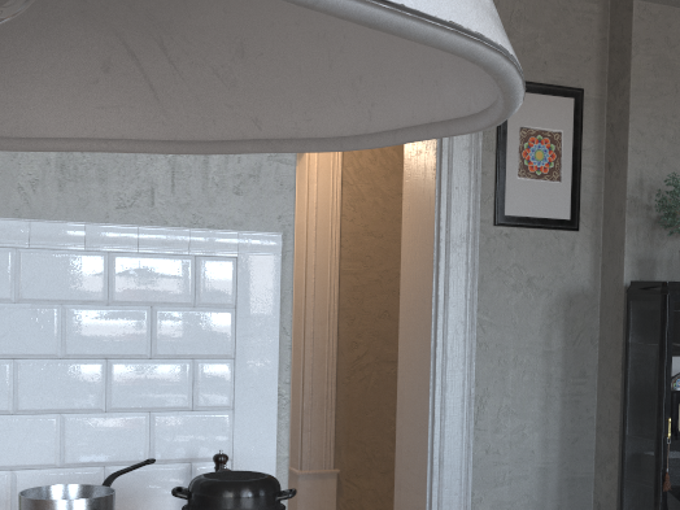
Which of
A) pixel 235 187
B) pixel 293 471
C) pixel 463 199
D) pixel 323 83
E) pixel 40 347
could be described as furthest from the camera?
pixel 293 471

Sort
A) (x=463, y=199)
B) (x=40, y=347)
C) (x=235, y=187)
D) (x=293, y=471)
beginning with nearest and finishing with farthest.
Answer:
1. (x=40, y=347)
2. (x=235, y=187)
3. (x=463, y=199)
4. (x=293, y=471)

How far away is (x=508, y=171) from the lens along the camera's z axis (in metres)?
5.26

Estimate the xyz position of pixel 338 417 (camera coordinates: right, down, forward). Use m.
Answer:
(-0.01, 0.97, 6.88)

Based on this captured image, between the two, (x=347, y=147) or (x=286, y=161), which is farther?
(x=286, y=161)

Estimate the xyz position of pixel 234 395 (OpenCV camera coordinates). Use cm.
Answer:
(-25, 33, 274)

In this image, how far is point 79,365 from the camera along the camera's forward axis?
2618 millimetres

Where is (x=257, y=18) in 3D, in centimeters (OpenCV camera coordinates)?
(-4, -11, 54)

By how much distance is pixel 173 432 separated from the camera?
268 cm

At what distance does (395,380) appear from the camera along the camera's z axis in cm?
701

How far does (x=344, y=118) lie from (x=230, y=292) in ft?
7.28

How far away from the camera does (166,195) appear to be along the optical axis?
273cm

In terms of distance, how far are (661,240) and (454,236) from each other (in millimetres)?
1020

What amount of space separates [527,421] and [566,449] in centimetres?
26

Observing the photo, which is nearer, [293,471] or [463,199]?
[463,199]

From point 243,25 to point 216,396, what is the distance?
7.32 ft

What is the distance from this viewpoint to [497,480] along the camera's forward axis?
206 inches

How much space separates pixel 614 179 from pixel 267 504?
3644 mm

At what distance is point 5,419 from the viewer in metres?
2.56

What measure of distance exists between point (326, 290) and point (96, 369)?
4.26 m

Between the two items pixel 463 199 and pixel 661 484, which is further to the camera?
pixel 463 199

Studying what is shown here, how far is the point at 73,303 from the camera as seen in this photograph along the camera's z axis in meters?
2.62

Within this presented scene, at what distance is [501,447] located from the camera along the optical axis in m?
5.24
